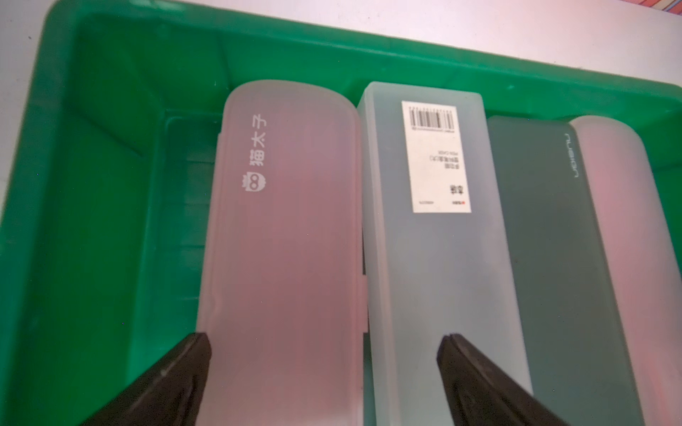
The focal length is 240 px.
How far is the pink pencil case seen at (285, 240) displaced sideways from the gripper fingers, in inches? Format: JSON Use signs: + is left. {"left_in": 0.9}
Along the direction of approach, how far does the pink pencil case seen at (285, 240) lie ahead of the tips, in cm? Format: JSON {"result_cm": 2.8}
